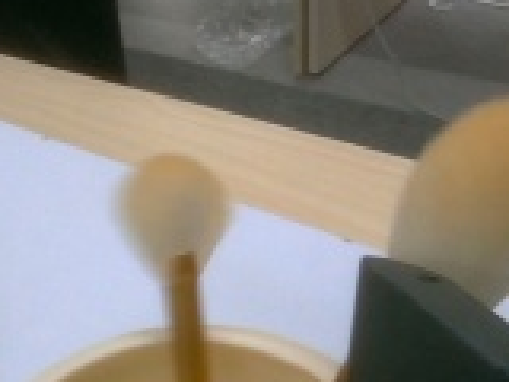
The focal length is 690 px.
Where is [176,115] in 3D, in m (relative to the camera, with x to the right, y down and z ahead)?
(-0.053, -0.049, 0.465)

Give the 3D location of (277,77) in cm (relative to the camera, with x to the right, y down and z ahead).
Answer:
(4.9, -28.0, 182.0)

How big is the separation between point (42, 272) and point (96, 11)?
105.3cm

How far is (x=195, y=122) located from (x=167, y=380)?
0.309m

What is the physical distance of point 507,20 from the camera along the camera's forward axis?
1.989 meters

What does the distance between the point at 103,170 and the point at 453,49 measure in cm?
164.2

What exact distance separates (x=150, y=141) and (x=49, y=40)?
92.8cm

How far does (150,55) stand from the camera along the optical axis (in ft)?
6.505

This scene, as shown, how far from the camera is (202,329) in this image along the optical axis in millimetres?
147

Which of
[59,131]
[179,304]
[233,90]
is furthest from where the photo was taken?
[233,90]

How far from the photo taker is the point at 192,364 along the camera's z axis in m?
0.145

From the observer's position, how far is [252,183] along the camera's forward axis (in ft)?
1.309

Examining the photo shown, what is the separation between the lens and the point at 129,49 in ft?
6.627

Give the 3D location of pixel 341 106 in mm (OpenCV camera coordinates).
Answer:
(190, -191, 1701)

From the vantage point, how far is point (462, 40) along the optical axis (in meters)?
1.925

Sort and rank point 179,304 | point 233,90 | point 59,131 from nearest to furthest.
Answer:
point 179,304 → point 59,131 → point 233,90

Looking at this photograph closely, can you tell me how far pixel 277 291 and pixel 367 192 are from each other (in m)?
0.107

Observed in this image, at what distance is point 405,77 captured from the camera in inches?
70.65

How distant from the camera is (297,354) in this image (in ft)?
0.493

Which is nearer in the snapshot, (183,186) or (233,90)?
(183,186)

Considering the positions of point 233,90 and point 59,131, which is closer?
point 59,131

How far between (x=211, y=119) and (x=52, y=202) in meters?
0.136
